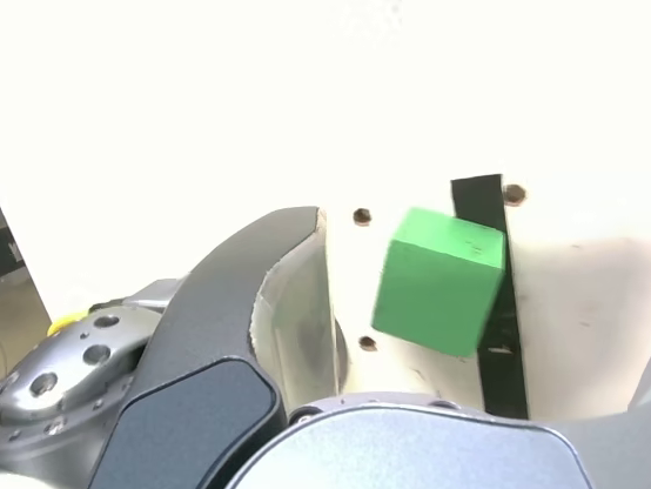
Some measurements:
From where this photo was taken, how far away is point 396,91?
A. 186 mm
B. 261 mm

A. 186 mm

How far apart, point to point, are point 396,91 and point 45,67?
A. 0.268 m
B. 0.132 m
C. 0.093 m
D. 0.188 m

D. 0.188 m

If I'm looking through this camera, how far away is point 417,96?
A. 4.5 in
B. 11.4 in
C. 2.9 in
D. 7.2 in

D. 7.2 in

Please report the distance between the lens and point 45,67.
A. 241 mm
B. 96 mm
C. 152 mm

A. 241 mm

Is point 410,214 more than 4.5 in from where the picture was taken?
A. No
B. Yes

B. Yes

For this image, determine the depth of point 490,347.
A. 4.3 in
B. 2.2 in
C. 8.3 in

C. 8.3 in

